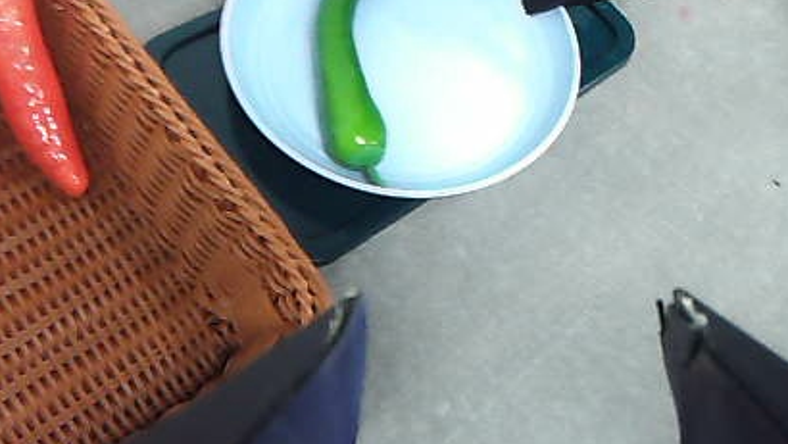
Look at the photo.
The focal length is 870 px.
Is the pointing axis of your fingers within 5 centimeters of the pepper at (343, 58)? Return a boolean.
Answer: False
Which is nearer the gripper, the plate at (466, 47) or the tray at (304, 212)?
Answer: The tray.
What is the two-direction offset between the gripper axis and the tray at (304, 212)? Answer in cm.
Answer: Left by 11.2 centimeters, down by 12.1 centimeters.
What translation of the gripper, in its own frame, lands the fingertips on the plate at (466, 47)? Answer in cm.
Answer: Left by 3.2 centimeters, down by 5.9 centimeters, forward by 41.0 centimeters.
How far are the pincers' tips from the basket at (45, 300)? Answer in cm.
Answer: Around 34.7 centimeters.
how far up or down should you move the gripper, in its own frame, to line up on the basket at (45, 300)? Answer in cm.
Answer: Down by 13.5 centimeters.
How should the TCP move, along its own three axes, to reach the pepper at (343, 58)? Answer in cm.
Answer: Left by 9.9 centimeters, down by 5.5 centimeters, forward by 36.4 centimeters.
